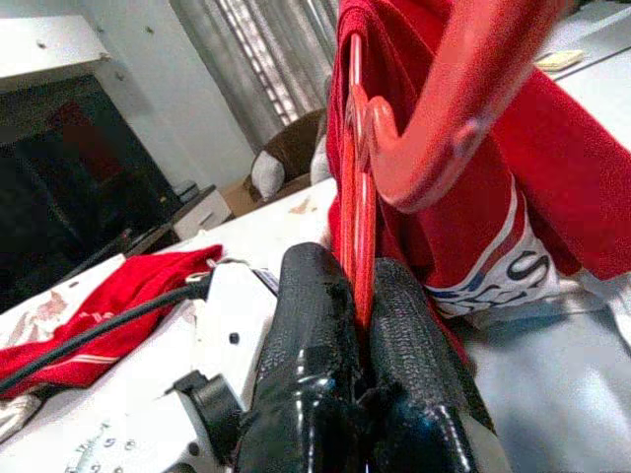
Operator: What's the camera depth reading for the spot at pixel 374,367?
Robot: approximately 2.4 inches
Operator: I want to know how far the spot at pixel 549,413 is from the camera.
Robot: approximately 8.6 inches
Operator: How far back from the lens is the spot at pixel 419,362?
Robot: approximately 2.3 inches
